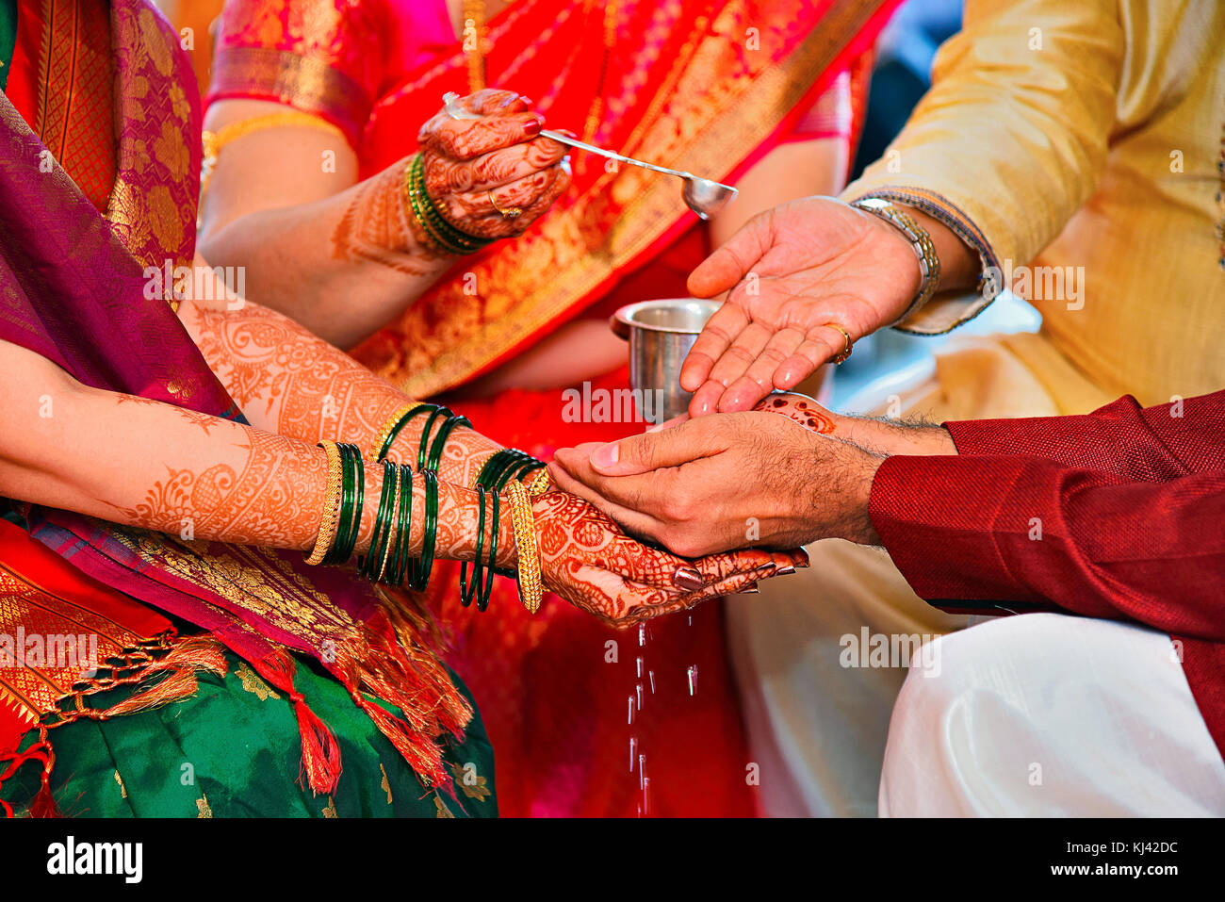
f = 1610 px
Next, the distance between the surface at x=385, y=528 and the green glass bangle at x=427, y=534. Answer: 0.9 inches
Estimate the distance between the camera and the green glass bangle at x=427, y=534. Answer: 33.4 inches
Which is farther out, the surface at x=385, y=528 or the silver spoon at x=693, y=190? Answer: the silver spoon at x=693, y=190
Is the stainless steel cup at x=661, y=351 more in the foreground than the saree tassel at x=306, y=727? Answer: no
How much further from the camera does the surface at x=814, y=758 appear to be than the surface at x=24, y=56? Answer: 7.9 inches
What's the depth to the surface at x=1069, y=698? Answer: 29.6 inches
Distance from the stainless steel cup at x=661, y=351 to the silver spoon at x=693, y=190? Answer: 4.7 inches
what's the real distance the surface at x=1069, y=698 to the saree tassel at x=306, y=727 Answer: 14.5 inches
